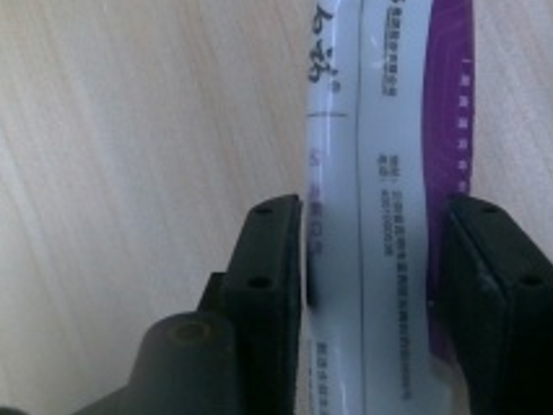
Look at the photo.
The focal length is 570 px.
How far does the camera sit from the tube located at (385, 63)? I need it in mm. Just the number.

106

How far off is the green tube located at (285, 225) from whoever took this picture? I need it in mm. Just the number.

green tube not found

